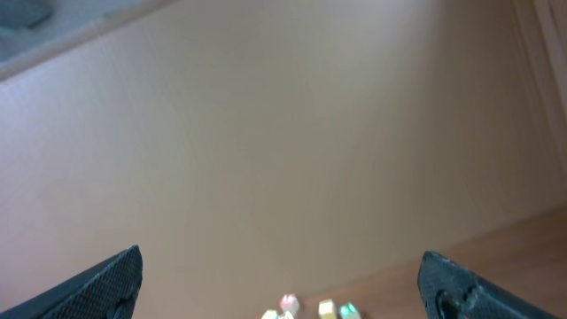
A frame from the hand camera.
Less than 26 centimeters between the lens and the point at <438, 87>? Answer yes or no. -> no
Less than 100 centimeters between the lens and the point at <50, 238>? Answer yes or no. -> yes
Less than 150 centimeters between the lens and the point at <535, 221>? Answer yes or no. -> yes
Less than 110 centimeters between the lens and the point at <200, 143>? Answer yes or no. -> yes
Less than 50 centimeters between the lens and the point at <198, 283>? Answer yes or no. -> no
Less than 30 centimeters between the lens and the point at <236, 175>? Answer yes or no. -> no
